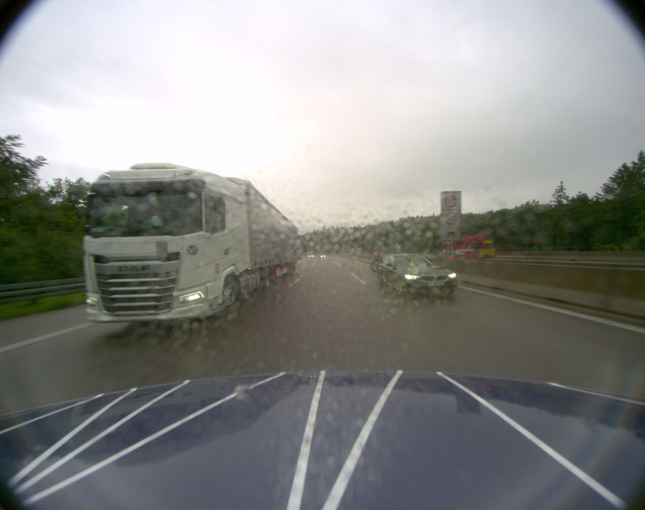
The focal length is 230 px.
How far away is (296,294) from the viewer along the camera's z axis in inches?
373

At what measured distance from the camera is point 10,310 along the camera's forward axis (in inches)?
292

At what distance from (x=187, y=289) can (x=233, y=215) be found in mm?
2564

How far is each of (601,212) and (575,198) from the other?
786cm

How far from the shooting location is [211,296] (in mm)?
4966

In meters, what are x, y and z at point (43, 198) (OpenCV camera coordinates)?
(-36.56, -7.74, 29.59)

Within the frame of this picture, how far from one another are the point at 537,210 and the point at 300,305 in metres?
72.7

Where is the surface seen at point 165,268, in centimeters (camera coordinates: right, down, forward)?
(-310, 21, 443)

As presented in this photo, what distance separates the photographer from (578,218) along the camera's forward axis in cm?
5575

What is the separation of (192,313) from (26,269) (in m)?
13.6

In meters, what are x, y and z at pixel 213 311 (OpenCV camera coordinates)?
(-2.54, 1.24, 5.21)

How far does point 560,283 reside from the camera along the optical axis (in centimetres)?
639

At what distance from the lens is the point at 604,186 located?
1965 inches

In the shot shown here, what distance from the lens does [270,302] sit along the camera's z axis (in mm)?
8051

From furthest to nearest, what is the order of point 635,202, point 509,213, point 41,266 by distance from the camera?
point 509,213 > point 635,202 > point 41,266

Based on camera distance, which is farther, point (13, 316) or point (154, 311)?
point (13, 316)

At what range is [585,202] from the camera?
2247 inches

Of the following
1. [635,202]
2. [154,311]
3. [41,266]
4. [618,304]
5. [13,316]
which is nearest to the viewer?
[154,311]

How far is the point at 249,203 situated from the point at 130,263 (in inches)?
154

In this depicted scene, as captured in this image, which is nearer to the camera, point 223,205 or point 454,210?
point 223,205

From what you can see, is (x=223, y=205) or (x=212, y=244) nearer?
(x=212, y=244)

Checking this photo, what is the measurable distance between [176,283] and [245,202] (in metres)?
3.87

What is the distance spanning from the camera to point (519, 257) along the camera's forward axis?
2827 centimetres
